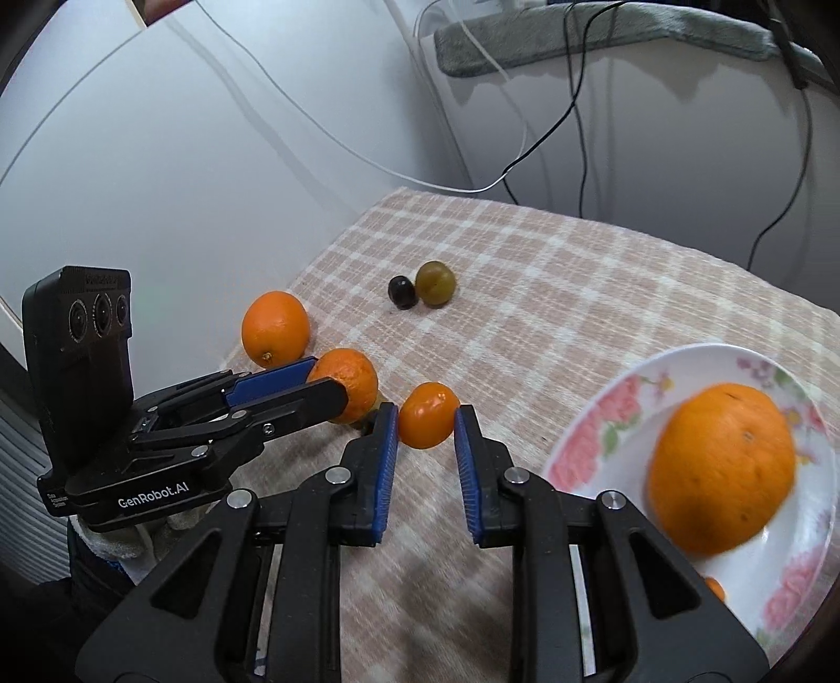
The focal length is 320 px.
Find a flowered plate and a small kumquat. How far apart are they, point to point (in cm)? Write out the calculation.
Flowered plate: at (603, 415), depth: about 13.0 cm
Small kumquat: at (426, 415), depth: about 12.7 cm
Difference in the image plane: about 8.3 cm
Depth difference = 13.0 - 12.7 = 0.3 cm
Straight-line distance = sqrt(difference in the image plane^2 + depth difference^2) = sqrt(8.3^2 + 0.3^2) = 8.3 cm
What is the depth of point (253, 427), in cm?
11.4
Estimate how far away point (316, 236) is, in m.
0.391
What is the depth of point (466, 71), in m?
0.332
